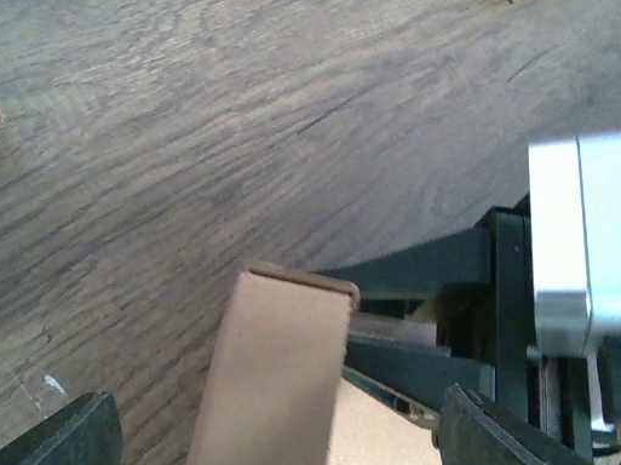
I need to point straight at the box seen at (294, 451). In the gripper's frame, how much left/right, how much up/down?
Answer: It's 4 millimetres to the right and 28 millimetres down in the gripper's frame.
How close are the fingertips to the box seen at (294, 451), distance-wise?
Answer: Around 33 millimetres, I'd say.
